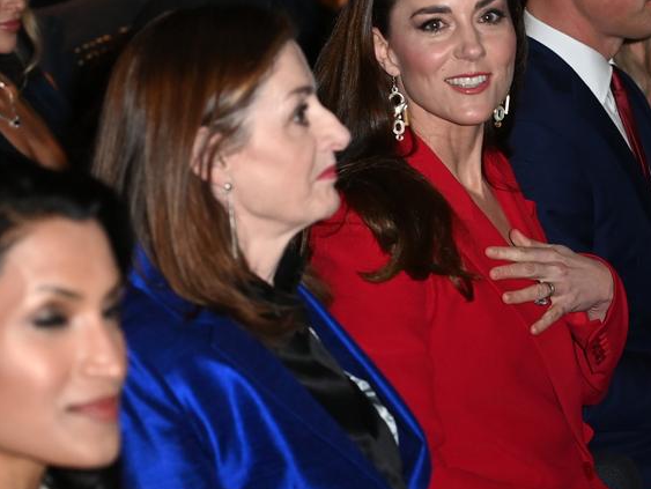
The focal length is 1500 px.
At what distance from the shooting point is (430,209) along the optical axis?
7.30ft

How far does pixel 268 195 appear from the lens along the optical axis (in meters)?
1.84

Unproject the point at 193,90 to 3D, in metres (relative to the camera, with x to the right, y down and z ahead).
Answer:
(-0.15, -0.18, 1.78)

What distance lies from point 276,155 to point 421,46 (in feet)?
2.05

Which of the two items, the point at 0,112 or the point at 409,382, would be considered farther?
the point at 0,112

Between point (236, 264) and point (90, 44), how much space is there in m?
2.63

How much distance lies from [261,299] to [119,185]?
22 centimetres

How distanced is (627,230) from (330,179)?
1.02m

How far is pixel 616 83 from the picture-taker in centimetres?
300

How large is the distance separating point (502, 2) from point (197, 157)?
2.75 ft

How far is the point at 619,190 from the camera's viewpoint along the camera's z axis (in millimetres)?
2733

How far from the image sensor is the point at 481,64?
7.82 feet

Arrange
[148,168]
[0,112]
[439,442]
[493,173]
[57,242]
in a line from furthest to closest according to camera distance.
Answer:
[0,112] → [493,173] → [439,442] → [148,168] → [57,242]

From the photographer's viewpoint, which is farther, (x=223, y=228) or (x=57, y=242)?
(x=223, y=228)

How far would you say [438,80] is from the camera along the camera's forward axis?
2.39 m

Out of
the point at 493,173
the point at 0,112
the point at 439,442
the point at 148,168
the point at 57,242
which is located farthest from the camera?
the point at 0,112

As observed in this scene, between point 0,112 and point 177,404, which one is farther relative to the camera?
point 0,112

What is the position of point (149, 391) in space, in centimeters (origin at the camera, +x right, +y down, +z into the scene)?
(-20, 16, 170)

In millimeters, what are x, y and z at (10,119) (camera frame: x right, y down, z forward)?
(-790, -314, 3829)

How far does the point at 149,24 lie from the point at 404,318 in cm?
55

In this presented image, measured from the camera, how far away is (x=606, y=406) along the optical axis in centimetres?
259

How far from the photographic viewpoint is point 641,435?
2.63 m

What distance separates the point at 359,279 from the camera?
6.94 ft
